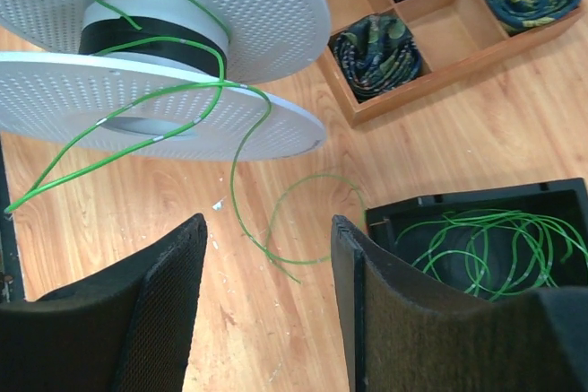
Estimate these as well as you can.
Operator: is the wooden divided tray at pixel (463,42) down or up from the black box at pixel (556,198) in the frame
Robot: Up.
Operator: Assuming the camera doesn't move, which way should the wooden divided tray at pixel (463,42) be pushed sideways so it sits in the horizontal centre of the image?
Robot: Left.
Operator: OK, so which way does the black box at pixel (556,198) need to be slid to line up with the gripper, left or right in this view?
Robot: Left.
